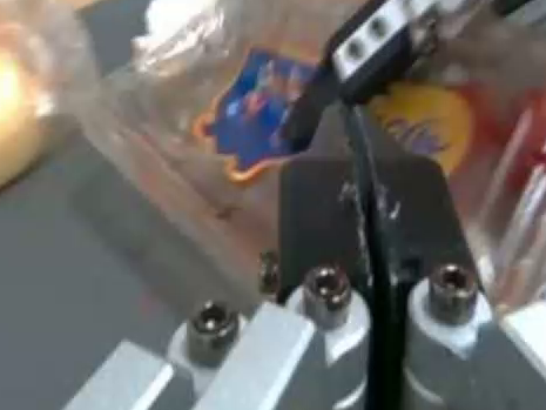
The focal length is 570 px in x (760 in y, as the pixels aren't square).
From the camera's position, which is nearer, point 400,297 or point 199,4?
point 400,297

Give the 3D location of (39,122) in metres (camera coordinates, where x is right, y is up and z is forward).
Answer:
(-0.115, 0.031, 0.286)

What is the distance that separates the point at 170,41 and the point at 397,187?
22.5 cm

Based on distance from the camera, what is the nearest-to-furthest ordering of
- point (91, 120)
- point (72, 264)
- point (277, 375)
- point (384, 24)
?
point (277, 375), point (384, 24), point (72, 264), point (91, 120)

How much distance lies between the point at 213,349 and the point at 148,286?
0.140 metres

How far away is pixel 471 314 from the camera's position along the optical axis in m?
0.089

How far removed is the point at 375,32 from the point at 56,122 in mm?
177

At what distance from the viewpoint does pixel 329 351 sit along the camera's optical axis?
0.088m

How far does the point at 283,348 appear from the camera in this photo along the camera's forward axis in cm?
7.7

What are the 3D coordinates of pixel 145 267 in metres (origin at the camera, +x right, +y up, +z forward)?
(-0.051, -0.018, 0.233)

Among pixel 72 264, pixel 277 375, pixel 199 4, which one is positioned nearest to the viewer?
pixel 277 375

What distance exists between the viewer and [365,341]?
0.294 ft

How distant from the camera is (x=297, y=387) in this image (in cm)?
7.6

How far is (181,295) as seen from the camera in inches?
8.68

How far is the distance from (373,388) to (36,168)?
0.239m

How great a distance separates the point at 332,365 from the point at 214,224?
0.146 metres

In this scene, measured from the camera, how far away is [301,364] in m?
0.077

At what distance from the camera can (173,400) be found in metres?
0.082

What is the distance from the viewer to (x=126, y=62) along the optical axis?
0.358 metres

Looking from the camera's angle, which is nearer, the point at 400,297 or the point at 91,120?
the point at 400,297

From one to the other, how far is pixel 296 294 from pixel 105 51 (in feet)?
1.042

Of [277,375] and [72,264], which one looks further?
[72,264]

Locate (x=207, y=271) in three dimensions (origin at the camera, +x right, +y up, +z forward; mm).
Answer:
(-26, -20, 231)
